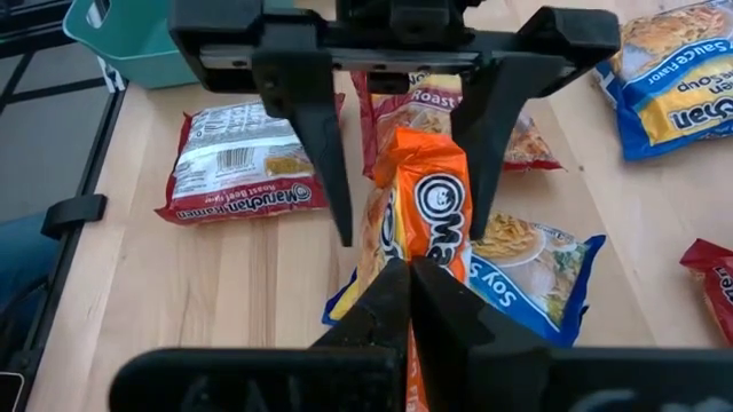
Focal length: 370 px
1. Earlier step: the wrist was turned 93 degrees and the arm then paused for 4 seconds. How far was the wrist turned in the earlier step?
93 degrees
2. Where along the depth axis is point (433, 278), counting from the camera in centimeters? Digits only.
8.8
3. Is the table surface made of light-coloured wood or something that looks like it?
Yes, it is.
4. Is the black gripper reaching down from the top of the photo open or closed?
It is open, with its two jaws spread apart.
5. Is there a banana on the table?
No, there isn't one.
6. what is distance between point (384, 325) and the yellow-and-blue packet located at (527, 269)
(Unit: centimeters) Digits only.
16.9
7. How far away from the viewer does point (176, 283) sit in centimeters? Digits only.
28.6
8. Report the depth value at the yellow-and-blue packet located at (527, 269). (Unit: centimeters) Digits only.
20.9
